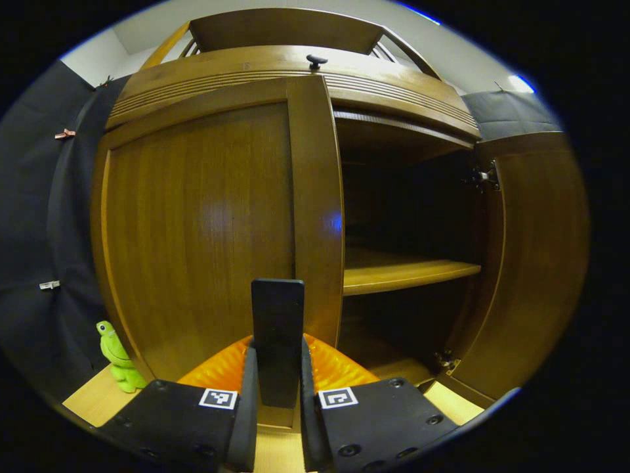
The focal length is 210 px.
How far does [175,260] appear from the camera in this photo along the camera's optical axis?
154 mm

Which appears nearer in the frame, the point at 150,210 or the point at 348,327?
the point at 150,210

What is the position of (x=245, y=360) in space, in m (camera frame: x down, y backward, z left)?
(0.080, -0.093, 0.035)

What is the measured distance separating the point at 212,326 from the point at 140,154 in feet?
0.69

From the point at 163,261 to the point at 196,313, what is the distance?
63mm

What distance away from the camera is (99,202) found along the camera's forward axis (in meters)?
0.14

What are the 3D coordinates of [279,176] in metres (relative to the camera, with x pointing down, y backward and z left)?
(-0.051, -0.150, 0.025)

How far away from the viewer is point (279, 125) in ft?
0.48

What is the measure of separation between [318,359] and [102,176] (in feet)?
0.96

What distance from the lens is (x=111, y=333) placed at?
24.2 cm

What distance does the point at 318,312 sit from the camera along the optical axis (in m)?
0.15

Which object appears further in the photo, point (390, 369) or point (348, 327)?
point (348, 327)

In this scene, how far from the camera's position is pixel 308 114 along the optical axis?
0.14 m

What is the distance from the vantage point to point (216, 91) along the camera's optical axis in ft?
0.43

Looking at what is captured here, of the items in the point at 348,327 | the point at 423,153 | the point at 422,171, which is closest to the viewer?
the point at 423,153

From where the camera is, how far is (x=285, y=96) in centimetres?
14.0

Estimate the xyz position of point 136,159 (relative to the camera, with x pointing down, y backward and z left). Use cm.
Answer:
(-9.4, -14.2, 17.6)

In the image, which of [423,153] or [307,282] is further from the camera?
[423,153]

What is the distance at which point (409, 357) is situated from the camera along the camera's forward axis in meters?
0.39

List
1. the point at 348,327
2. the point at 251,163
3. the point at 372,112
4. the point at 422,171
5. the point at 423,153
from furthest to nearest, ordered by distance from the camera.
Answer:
the point at 348,327 > the point at 422,171 > the point at 423,153 > the point at 372,112 > the point at 251,163

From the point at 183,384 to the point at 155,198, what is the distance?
6.86 inches

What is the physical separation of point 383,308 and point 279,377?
54.7 cm

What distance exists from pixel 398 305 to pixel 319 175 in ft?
1.65
